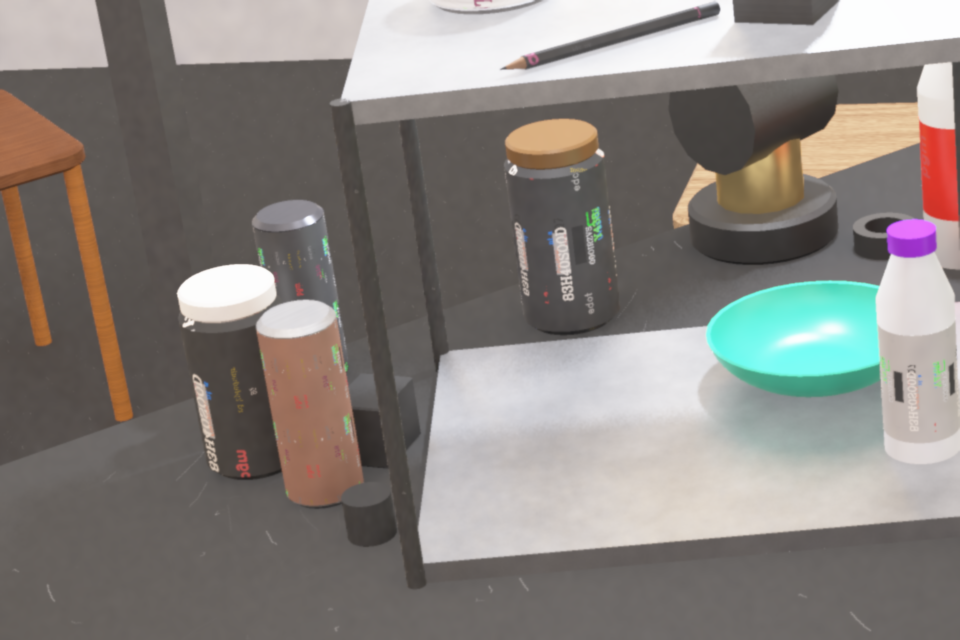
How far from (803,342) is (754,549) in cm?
26.0

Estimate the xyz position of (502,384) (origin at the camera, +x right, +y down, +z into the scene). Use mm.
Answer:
(16, 46, 1670)

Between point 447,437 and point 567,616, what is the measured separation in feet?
0.774

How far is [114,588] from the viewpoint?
4.935ft

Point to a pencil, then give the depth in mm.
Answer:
(614,36), 1356 mm

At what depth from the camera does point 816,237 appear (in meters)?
1.839

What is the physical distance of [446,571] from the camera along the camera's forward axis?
1457 millimetres

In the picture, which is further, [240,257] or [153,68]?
[240,257]

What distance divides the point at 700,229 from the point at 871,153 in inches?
51.02

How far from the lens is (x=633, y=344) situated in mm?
1703

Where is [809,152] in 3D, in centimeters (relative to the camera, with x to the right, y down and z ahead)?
(44.2, -22.5, 312.7)

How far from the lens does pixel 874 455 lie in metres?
1.508

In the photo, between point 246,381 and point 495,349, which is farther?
point 495,349

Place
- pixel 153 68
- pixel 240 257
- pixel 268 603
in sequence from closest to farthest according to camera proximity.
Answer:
1. pixel 268 603
2. pixel 153 68
3. pixel 240 257

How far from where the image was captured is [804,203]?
1.851 metres

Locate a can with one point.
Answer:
[309, 402]

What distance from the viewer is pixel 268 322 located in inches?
60.05

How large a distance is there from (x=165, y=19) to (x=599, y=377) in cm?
153.7

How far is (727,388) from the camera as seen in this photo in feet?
5.316
